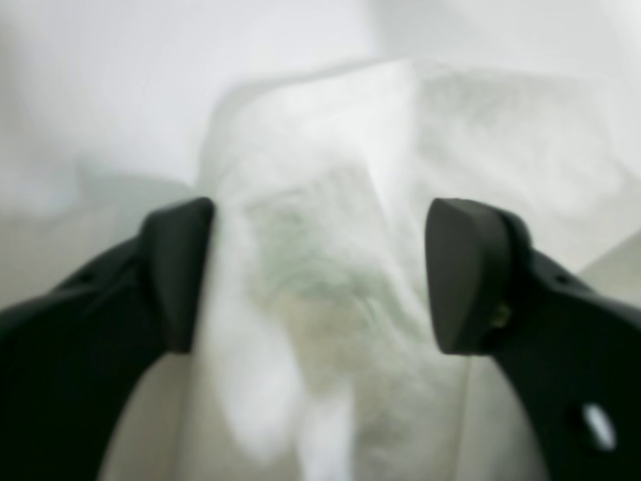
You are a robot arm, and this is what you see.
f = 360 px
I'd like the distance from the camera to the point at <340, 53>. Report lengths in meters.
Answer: Approx. 0.157 meters.
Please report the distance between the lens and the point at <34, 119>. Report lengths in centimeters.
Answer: Approx. 11.0 centimeters.
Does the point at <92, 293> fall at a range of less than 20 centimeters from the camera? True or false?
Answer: True.
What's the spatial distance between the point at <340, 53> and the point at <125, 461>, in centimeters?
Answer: Approx. 16.4 centimeters.
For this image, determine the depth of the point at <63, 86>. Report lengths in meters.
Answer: Approx. 0.116 meters.
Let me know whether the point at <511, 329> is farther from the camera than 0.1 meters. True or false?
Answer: False.
